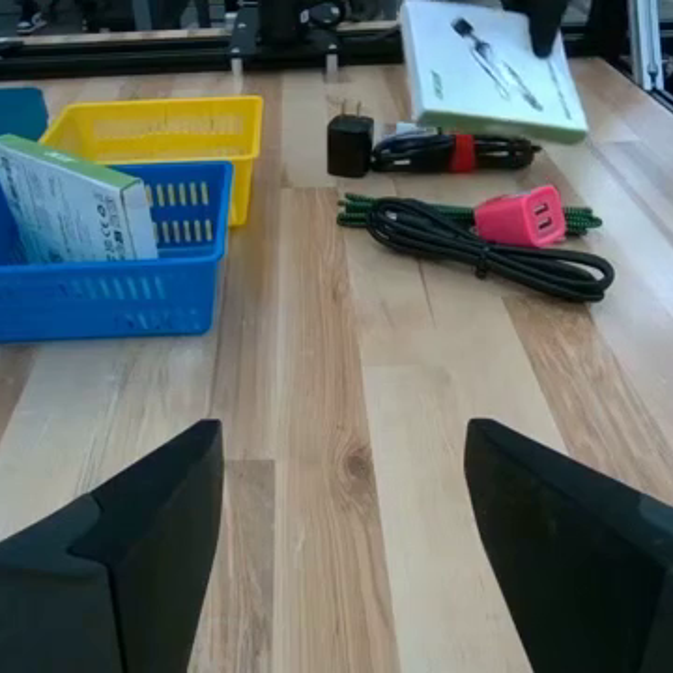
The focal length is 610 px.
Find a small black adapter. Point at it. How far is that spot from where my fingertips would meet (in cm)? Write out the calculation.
Where the fingertips would meet: pixel (352, 448), depth ≈ 11.0 cm
Small black adapter: pixel (352, 144), depth ≈ 46.8 cm
Forward = object depth − fingertip depth = 46.8 − 11.0 = 35.8 cm
Right of the fingertips ≈ 3.3 cm
Down from the fingertips ≈ -17.2 cm
Distance = √(forward² + right² + down²) = √(35.8² + 3.3² + (-17.2)²) = 39.9 cm
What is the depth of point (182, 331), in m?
0.34
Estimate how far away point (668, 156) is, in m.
0.50
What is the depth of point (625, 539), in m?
0.06
